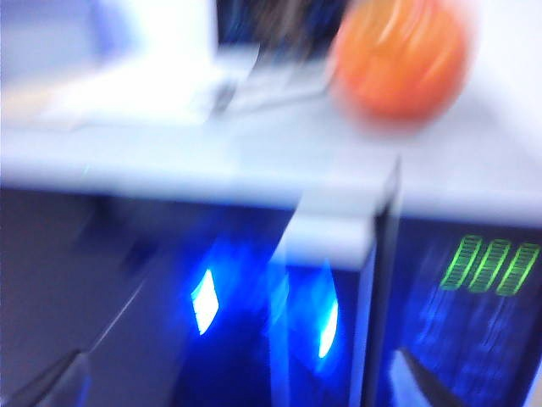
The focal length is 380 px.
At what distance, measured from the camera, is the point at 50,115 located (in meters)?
0.297

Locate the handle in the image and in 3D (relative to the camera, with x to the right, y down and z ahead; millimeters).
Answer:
(326, 254), at (20, 21, 155)

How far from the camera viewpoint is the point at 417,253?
167mm

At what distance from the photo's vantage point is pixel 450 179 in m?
0.180

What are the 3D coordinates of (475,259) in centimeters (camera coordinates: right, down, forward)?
(8.3, 2.4, 16.1)

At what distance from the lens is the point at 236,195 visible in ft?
0.638

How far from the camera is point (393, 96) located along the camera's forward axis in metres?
0.197

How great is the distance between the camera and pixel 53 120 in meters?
0.286

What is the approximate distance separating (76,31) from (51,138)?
1.966 ft

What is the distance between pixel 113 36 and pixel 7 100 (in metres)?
0.558

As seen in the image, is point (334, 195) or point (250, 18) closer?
point (334, 195)

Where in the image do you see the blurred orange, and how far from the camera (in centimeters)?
[398,55], 18.8 centimeters

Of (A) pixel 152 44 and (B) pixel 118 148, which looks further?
(A) pixel 152 44

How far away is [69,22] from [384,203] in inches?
30.22

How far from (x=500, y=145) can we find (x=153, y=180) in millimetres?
189

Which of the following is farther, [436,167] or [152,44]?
[152,44]

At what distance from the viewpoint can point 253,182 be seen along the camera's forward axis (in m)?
0.187

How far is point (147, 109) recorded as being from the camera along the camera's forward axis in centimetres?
30.0

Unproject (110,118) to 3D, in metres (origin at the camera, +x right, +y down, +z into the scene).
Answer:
(-0.123, -0.062, 0.287)
